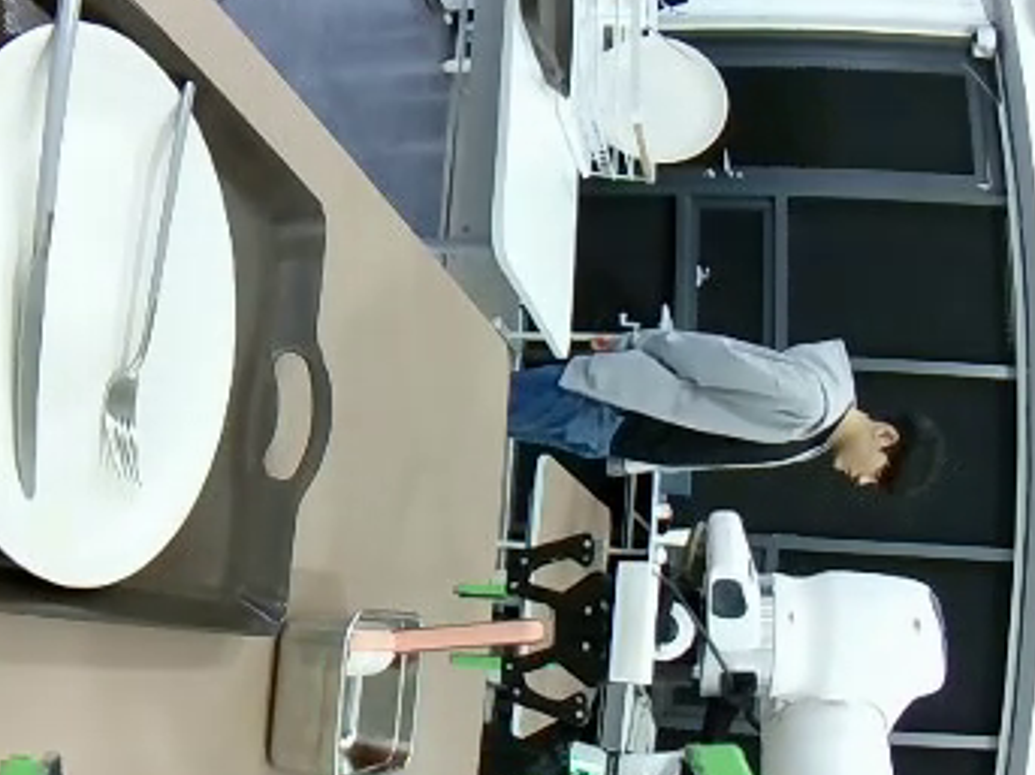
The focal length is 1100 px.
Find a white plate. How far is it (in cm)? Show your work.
Pixel: (92, 532)
Opposite edges: (73, 55), (73, 586)
Apparent size = 586 - 55 = 531 px
Actual size ≈ 23.9 cm
Distance = focal length × actual size / apparent size = 1100 × 23.9 / 531 = 49.5 cm
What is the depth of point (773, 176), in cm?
431.6
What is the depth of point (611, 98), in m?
2.026
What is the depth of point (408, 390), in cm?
98.7
